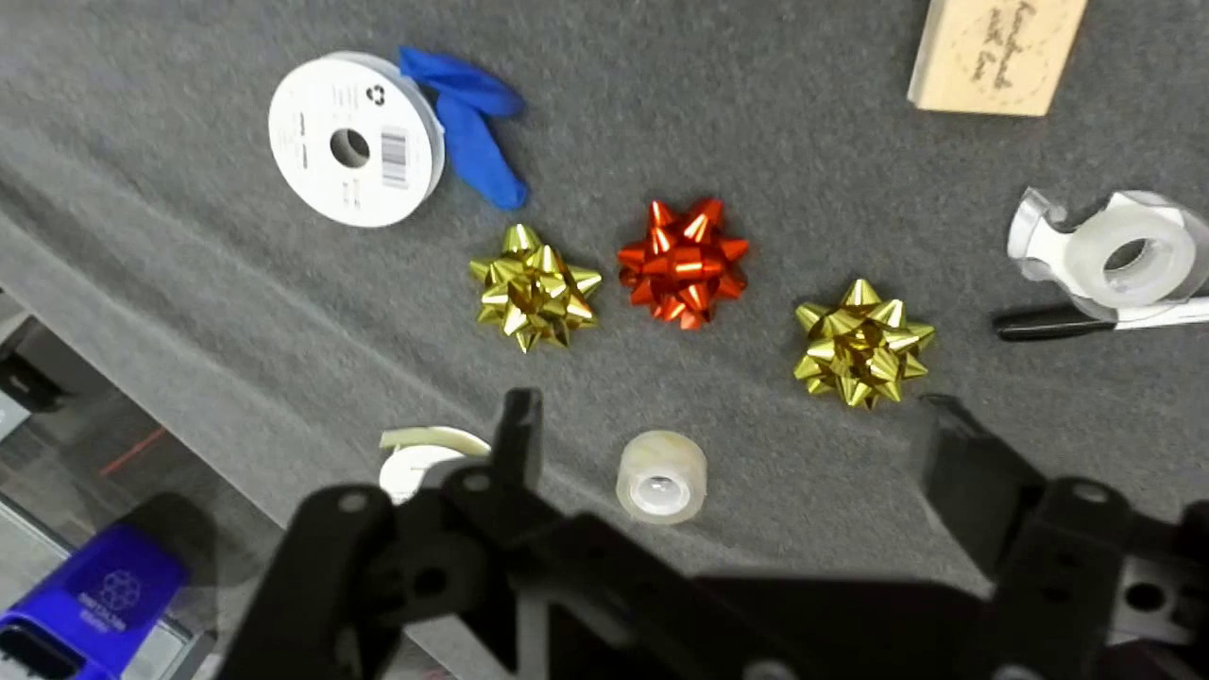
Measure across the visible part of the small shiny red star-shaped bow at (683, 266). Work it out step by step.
True size ≈ 6.3 cm
Opposite edges: (652, 315), (722, 209)
Apparent size = √((722 - 652)² + (315 - 209)²) = 127 px
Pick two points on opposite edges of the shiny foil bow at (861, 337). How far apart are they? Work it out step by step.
True size ≈ 6.3 cm
Opposite edges: (850, 405), (871, 286)
Apparent size = √((871 - 850)² + (405 - 286)²) = 121 px
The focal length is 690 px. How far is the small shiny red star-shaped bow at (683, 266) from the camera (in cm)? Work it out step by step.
Distance = focal length · true size / apparent size = 690 · 6.3 / 127 = 34.2 cm
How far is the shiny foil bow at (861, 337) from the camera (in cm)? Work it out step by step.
Distance = focal length · true size / apparent size = 690 · 6.3 / 121 = 35.9 cm
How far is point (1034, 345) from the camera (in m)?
0.36
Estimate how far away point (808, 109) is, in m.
0.31
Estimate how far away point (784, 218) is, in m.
0.34
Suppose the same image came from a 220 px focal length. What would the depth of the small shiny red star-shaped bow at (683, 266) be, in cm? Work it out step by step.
Distance = focal length · true size / apparent size = 220 · 6.3 / 127 = 10.9 cm
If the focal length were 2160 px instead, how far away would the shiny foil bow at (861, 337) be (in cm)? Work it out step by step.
Distance = focal length · true size / apparent size = 2160 · 6.3 / 121 = 112.5 cm
